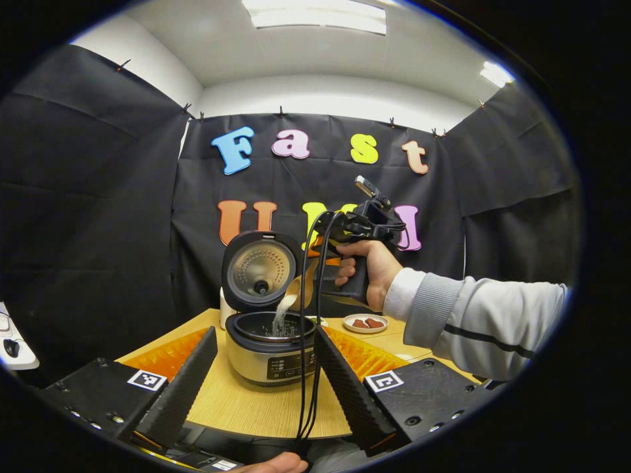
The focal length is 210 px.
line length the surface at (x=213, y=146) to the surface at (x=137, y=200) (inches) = 24.2
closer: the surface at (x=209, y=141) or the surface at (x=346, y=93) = surface at (x=209, y=141)
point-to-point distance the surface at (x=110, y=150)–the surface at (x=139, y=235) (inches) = 20.3
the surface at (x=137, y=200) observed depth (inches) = 28.6
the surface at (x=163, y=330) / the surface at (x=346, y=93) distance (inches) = 107.4
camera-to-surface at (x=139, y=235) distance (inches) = 29.4
